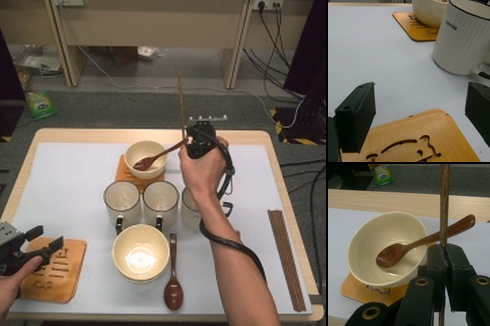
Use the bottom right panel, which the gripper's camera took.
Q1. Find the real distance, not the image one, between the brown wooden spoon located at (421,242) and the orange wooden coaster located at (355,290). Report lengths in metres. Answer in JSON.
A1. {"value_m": 0.151}

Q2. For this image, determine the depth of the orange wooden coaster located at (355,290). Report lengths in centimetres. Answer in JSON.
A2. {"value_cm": 27.6}

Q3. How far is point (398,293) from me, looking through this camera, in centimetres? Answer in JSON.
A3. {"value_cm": 25.2}

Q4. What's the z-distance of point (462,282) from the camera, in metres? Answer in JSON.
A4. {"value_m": 0.073}

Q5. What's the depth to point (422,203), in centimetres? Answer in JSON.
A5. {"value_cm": 37.7}

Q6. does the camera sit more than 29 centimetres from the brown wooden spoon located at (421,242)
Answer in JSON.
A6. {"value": false}

